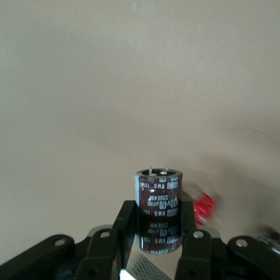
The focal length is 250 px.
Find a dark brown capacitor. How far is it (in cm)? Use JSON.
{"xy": [158, 195], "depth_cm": 14.2}
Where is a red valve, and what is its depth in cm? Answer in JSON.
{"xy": [204, 207], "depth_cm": 26.3}
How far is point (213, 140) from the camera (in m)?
0.287
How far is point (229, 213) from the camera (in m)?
0.293
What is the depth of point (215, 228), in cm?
30.0
